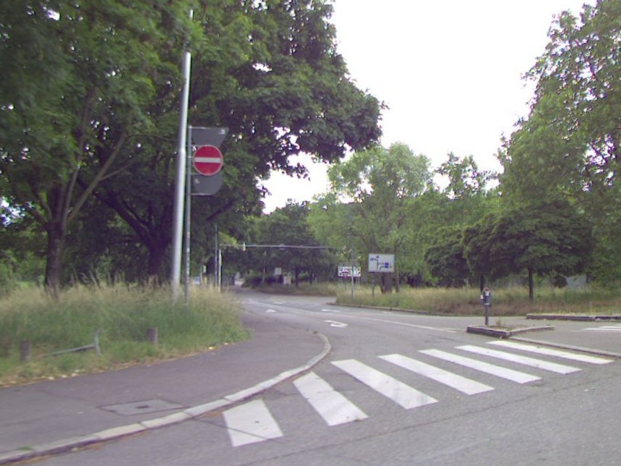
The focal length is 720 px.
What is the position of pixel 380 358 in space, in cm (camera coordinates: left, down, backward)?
(-117, 204, -1213)

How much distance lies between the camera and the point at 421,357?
12.1 meters

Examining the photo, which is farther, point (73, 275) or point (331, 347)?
point (73, 275)

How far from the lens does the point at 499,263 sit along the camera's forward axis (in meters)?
38.5

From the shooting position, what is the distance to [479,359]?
38.7ft

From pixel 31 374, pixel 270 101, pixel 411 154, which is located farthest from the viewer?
pixel 411 154

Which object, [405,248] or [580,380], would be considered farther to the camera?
[405,248]

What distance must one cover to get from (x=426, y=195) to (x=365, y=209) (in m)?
17.7

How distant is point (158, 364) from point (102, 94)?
25.7ft

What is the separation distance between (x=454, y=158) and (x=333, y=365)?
47.4 m

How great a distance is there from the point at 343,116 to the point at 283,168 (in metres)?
4.16

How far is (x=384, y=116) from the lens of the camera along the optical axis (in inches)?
897

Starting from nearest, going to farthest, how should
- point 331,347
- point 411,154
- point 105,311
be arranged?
1. point 105,311
2. point 331,347
3. point 411,154

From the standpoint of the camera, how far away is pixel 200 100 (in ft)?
72.7

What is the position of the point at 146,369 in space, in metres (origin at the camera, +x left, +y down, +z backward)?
(2.21, 1.77, -9.54)

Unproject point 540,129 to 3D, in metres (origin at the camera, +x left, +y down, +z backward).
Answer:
(-10.41, -4.54, -33.20)

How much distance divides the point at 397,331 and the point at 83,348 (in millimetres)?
9750

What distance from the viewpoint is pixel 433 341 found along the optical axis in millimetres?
15570

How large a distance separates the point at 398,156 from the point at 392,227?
7.18 meters

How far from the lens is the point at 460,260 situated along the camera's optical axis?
4189cm

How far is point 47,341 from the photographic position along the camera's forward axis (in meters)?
10.9

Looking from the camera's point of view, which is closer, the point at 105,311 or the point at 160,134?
the point at 105,311

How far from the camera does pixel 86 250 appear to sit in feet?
96.7
